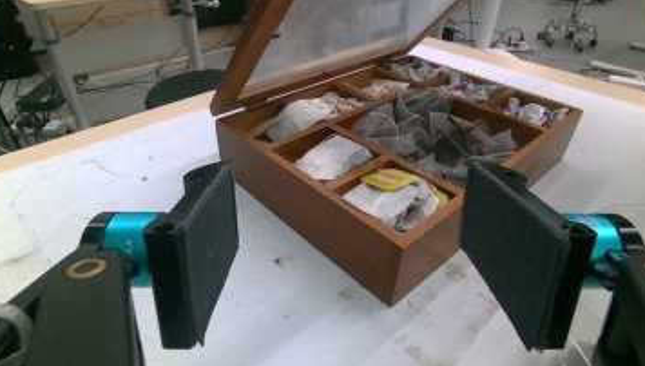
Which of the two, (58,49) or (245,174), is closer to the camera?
(245,174)

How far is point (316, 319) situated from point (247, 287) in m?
0.049

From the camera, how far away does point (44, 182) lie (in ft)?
1.079

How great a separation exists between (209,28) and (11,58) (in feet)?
3.727

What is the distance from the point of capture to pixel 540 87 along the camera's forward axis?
53.0 centimetres

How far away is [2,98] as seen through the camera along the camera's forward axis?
2027mm

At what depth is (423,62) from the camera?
0.441m

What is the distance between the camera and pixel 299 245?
0.275 meters

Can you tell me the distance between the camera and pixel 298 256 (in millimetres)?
268

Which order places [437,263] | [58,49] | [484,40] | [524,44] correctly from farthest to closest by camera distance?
1. [524,44]
2. [484,40]
3. [58,49]
4. [437,263]

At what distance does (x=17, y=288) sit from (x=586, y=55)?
3.412 meters

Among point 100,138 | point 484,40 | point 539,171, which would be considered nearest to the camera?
point 539,171

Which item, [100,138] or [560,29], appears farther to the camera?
[560,29]

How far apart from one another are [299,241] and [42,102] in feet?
6.860

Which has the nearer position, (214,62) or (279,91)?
(279,91)

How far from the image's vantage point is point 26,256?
260mm

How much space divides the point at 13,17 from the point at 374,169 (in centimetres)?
269.1

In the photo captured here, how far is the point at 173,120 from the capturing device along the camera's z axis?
428 millimetres

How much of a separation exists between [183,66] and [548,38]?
8.855 ft

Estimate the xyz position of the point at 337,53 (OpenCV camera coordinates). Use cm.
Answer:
(1.5, -12.5, 37.9)

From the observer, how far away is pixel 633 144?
0.411 m

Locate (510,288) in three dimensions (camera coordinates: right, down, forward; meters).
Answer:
(0.042, 0.024, 0.088)

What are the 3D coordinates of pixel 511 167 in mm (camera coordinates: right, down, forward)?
(131, -11, 274)
